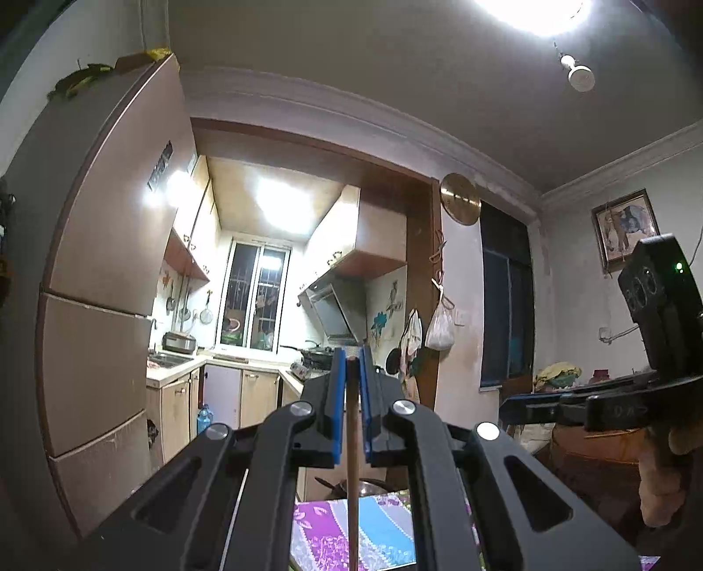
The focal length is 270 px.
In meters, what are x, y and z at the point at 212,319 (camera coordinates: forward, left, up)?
(2.864, 1.650, -0.331)

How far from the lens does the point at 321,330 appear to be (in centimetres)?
316.5

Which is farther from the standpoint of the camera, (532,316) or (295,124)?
(532,316)

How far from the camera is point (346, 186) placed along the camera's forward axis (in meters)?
1.974

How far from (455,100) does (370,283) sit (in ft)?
5.052

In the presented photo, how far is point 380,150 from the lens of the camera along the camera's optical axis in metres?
1.415

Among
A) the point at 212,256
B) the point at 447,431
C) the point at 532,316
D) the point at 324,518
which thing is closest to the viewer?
the point at 447,431

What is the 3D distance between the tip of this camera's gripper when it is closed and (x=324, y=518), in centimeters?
53.0

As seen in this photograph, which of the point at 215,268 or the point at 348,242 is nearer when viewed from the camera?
the point at 348,242

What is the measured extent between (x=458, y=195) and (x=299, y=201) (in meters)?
1.426

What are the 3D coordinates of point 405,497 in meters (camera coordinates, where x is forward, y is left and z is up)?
(0.522, -0.132, -0.517)

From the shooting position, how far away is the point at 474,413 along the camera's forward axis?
4.461ft

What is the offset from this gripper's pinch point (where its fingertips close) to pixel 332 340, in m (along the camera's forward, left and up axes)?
(2.487, 0.198, -0.448)

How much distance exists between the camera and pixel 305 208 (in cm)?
248.2

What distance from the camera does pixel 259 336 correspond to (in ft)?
10.398

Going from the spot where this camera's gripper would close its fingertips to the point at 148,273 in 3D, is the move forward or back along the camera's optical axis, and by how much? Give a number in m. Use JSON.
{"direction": "forward", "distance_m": 0.581}

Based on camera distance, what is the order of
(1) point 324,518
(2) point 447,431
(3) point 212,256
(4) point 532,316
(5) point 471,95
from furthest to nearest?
(3) point 212,256
(4) point 532,316
(5) point 471,95
(1) point 324,518
(2) point 447,431

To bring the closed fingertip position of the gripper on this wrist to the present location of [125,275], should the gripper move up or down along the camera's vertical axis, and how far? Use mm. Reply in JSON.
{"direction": "up", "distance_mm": 80}

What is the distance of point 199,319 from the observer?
2.787 meters

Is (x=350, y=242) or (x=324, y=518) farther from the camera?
(x=350, y=242)

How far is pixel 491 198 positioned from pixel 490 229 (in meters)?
0.271

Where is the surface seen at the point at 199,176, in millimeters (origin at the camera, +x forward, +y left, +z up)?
(1600, 1113, 835)

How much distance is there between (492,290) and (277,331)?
8.196 ft

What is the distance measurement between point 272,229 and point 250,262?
54.3 centimetres

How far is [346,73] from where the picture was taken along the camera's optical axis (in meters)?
1.165

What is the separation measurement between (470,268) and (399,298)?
1.665 ft

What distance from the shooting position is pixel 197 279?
2.794 metres
